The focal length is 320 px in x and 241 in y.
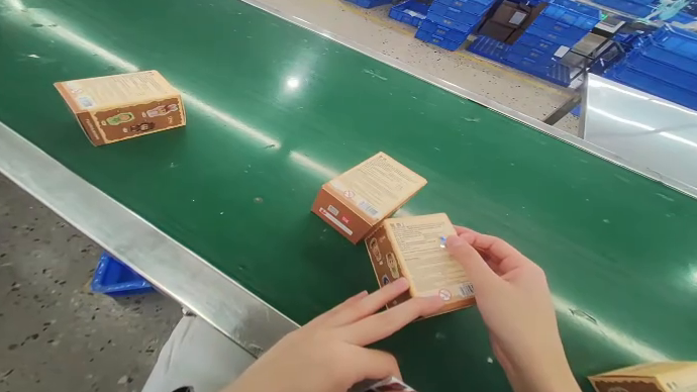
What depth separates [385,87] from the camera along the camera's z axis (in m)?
0.60

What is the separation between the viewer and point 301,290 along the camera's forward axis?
13.66 inches

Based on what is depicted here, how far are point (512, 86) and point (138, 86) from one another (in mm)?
2681

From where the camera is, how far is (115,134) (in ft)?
1.22

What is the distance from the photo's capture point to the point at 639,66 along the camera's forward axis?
186.6cm

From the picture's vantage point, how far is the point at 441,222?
337mm

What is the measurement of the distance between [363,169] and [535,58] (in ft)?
10.17

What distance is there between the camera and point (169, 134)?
0.42 metres

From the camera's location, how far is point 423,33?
239.8 centimetres

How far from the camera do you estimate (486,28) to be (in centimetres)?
284.8

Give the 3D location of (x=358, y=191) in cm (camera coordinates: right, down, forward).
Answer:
(1.1, -0.8, 33.9)

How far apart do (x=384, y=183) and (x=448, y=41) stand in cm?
278.1

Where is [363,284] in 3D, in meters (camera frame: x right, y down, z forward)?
(0.016, 0.115, 0.372)

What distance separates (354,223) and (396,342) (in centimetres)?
13.0

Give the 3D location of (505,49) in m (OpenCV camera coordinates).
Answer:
(1.495, -1.787, 2.594)

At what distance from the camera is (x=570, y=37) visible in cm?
229.6
